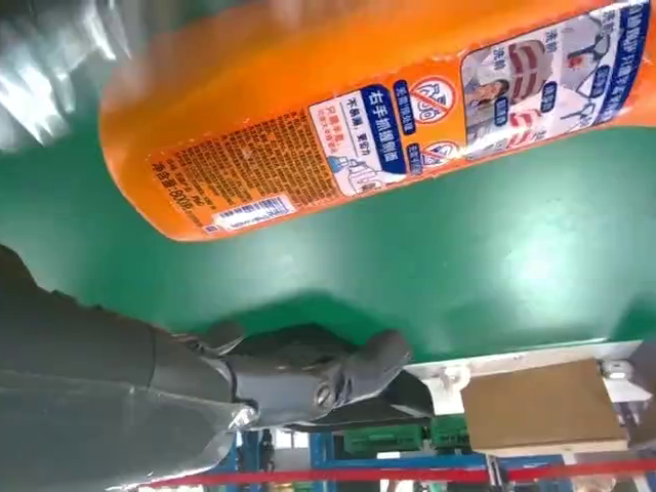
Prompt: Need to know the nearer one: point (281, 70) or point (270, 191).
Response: Point (281, 70)

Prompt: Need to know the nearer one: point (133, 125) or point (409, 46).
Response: Point (409, 46)

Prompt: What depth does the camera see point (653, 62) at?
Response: 14.0cm

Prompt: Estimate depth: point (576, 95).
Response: 14.9cm

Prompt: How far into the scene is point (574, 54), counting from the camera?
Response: 13.8cm

